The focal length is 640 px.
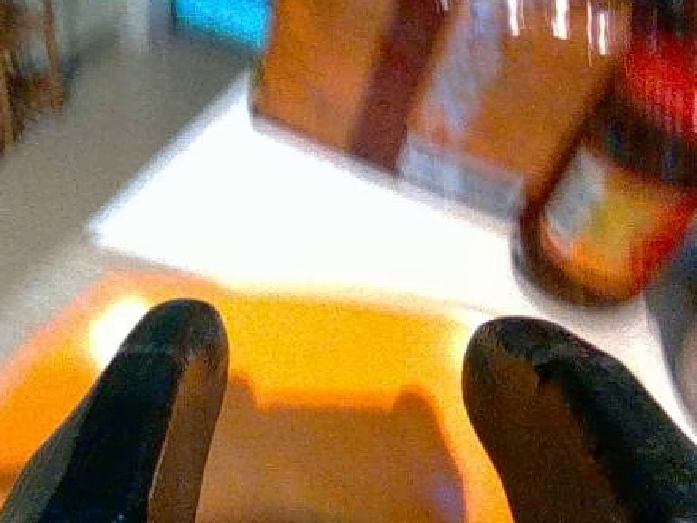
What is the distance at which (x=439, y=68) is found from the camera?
0.296 metres

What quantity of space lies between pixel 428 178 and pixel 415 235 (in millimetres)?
30

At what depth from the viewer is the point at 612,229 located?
26.7 centimetres

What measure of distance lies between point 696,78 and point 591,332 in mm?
111

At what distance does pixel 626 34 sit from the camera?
27.6cm

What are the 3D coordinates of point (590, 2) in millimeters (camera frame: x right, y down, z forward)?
(97, -105, 274)

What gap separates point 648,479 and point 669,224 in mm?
222

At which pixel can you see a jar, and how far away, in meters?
[609, 200], 0.262 meters

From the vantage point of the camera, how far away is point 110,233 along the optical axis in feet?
0.897

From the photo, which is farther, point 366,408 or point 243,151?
point 243,151

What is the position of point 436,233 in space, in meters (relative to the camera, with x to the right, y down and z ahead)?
(0.043, -0.014, 0.331)

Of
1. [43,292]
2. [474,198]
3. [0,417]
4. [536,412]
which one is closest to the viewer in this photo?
[536,412]

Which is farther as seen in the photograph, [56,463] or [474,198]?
[474,198]

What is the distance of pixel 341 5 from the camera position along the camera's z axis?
0.971 feet

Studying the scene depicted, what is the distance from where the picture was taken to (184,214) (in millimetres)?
298

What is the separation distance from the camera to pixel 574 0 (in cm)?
27.4

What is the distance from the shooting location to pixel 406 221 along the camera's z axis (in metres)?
0.334

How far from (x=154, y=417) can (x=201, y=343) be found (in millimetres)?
19
